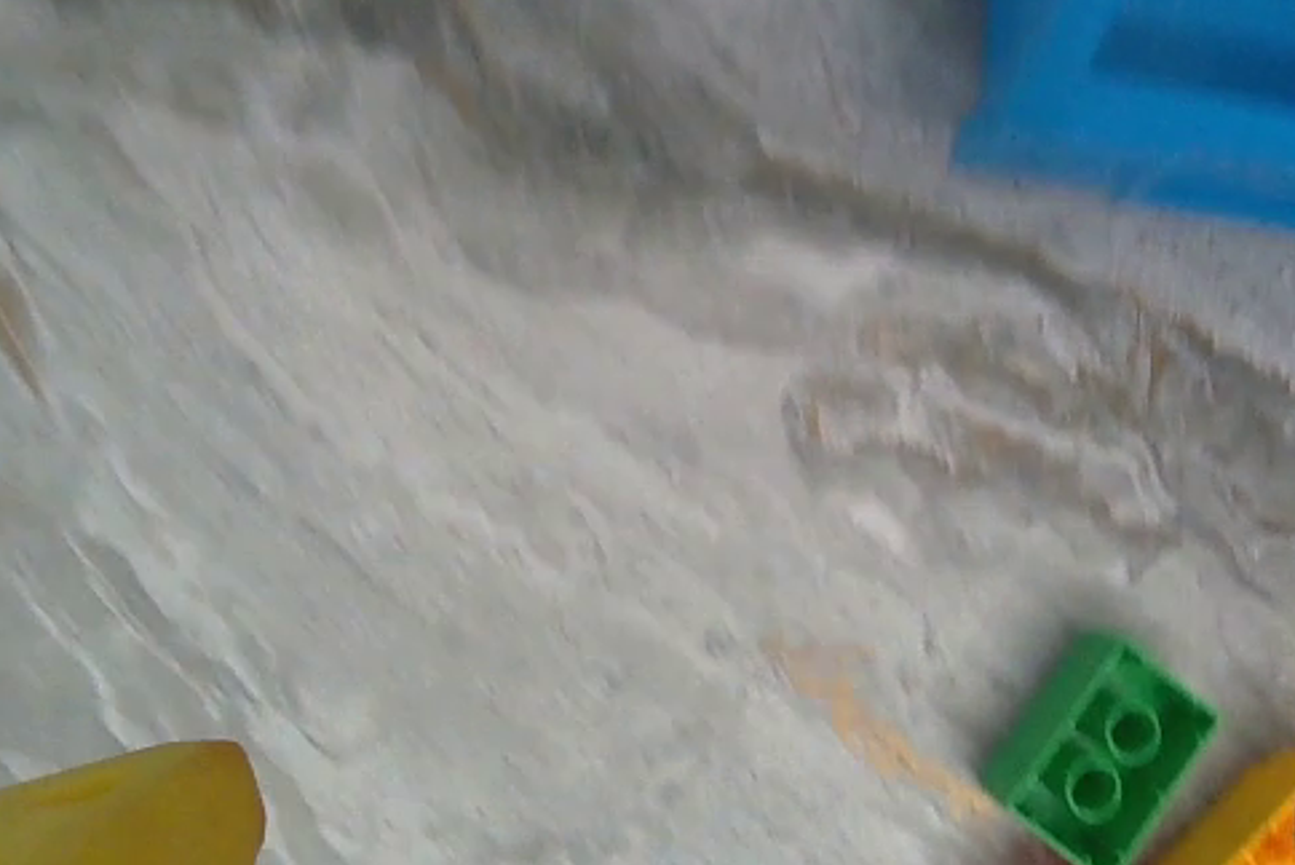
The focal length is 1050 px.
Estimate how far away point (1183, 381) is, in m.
0.272
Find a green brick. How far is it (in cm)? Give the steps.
Location: (1101, 748)
Endpoints: (1041, 838), (1162, 671)
Apparent span = sqrt((1162 - 1041)**2 + (838 - 671)**2) = 206 px
True span ~ 4.8 cm
Depth = focal length * true span / apparent span = 1050 * 4.8 / 206 = 24.5 cm
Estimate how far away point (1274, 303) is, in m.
0.277
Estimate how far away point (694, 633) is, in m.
0.249
